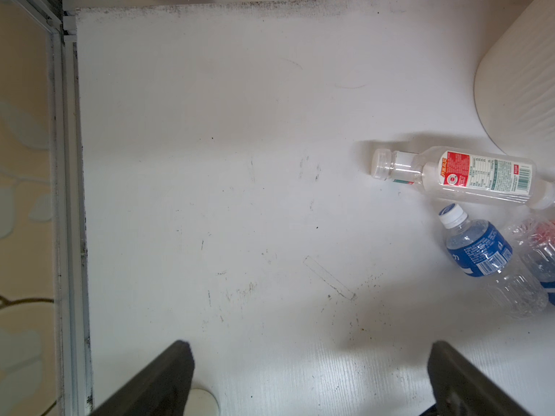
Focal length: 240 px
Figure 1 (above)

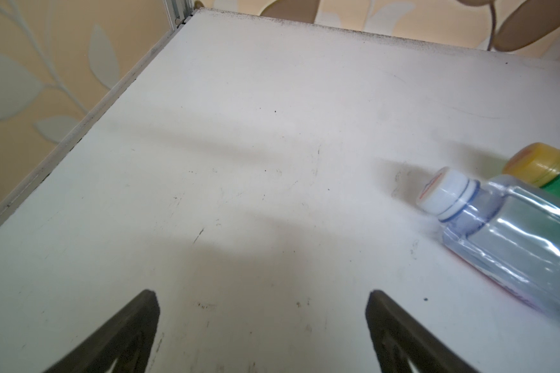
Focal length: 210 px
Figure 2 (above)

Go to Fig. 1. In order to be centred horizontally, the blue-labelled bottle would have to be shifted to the left.
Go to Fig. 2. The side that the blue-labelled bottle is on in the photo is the right.
